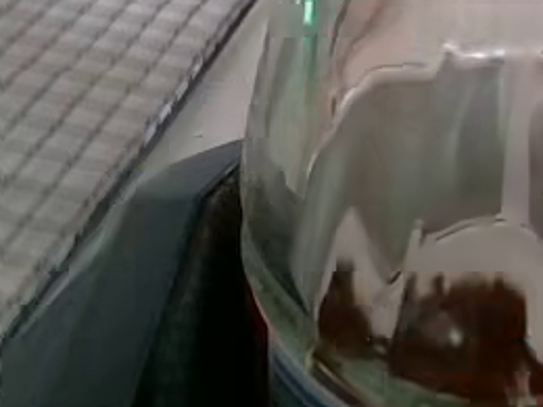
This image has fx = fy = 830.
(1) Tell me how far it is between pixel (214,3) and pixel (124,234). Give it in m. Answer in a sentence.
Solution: From pixel (214,3) to pixel (124,234) it is 0.253 m.
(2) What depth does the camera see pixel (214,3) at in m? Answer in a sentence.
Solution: In camera coordinates, pixel (214,3) has a depth of 0.313 m.
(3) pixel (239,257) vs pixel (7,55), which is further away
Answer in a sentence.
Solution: Ranking pixel (239,257) and pixel (7,55) by depth, the farther comes out as pixel (7,55).
